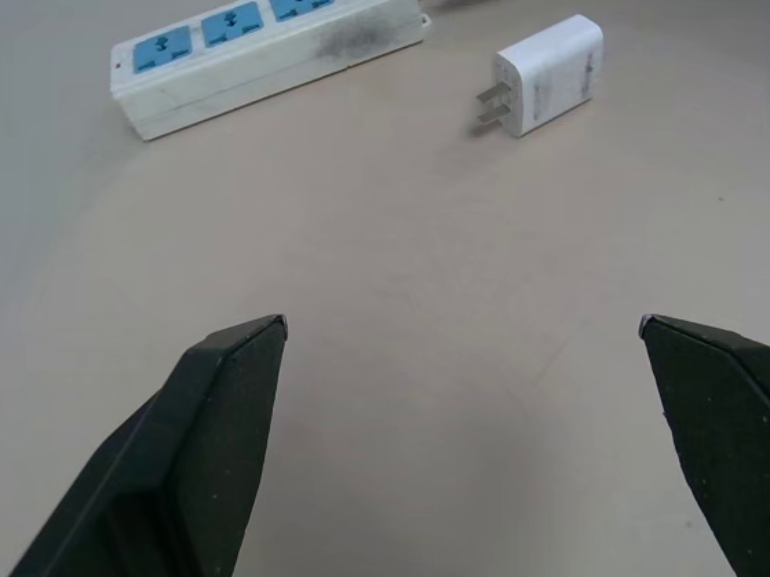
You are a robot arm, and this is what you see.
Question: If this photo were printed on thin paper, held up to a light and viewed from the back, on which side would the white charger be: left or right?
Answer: Left

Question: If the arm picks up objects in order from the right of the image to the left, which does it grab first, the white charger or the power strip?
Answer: The white charger

